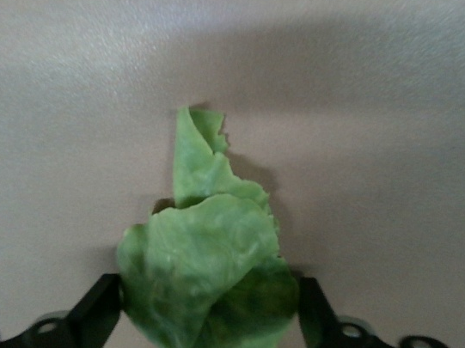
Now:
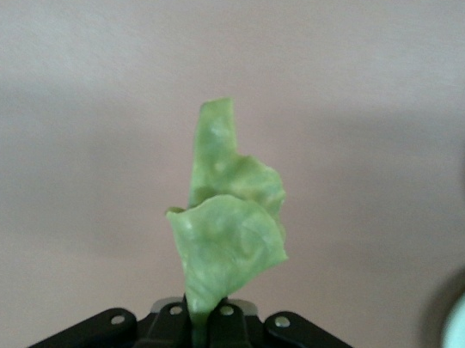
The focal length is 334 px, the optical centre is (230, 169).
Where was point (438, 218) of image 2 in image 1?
out of view
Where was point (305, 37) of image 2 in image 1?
out of view
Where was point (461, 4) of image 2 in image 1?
out of view
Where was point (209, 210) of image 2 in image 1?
moved
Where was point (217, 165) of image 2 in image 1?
moved
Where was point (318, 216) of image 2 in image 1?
out of view
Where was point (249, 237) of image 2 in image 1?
moved
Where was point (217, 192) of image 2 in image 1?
moved
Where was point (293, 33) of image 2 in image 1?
out of view
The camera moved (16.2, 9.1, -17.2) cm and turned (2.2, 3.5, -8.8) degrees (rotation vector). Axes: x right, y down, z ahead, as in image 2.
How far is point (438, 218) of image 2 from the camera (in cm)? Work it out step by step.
Match in image 1: out of view, so can't triangulate
Depth ≈ 33.2 cm
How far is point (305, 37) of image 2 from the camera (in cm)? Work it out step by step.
Match in image 1: out of view, so can't triangulate
Depth ≈ 29.2 cm
